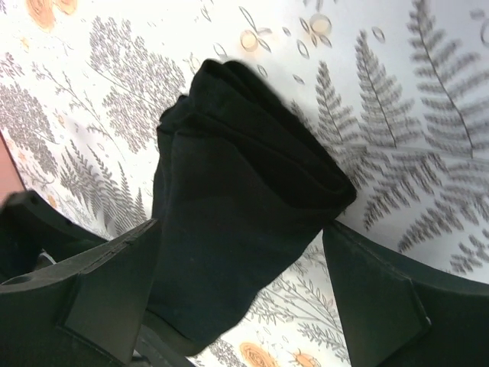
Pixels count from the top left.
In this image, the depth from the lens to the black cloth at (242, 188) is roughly 16 cm.
